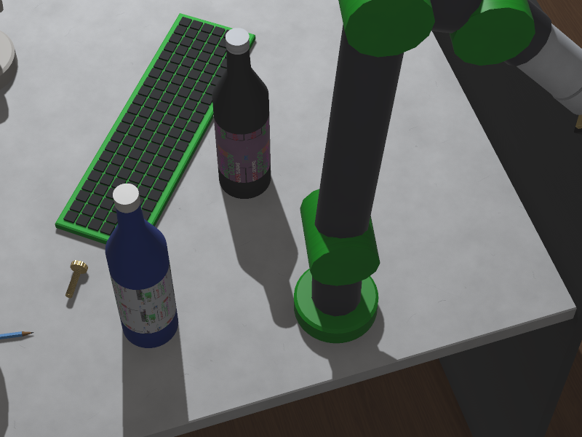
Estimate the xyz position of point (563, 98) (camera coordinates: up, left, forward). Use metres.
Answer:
(0.132, -0.301, 1.394)

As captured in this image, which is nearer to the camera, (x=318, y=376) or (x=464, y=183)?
(x=318, y=376)

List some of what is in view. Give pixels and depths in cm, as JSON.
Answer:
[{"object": "bolt", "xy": [78, 270], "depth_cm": 173.6}, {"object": "bottle", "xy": [241, 122], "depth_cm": 167.7}]

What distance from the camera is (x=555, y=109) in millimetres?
1613

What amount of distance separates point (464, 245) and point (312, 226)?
31.6 cm

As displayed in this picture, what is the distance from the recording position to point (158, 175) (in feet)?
5.998

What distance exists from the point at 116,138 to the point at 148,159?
0.063m

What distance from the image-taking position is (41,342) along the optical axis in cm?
169.0

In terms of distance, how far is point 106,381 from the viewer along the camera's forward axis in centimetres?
165.7

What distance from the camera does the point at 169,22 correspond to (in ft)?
6.617

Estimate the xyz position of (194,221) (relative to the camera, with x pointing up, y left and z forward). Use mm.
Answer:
(-4, 137, 1800)

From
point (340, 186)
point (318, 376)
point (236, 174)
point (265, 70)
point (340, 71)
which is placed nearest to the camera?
point (340, 71)

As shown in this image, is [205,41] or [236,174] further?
[205,41]

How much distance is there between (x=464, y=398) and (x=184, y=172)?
82.5 centimetres

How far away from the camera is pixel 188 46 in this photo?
1.966 meters

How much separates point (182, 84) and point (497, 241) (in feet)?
1.751

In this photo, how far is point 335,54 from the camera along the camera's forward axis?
1.977 meters

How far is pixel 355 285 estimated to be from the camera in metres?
1.623
